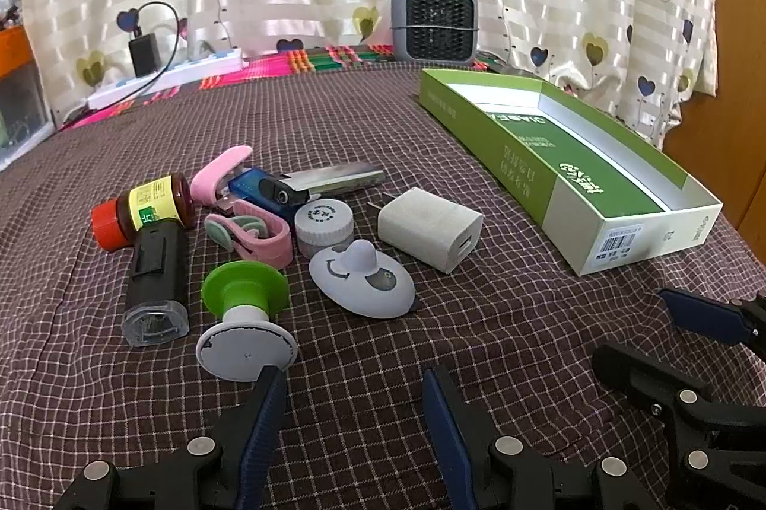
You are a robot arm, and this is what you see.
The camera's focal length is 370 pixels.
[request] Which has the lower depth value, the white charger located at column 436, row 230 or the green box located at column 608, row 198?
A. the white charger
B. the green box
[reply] A
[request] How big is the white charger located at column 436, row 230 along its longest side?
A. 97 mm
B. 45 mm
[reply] B
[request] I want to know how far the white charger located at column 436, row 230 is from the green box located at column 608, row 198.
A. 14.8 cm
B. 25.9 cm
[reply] A
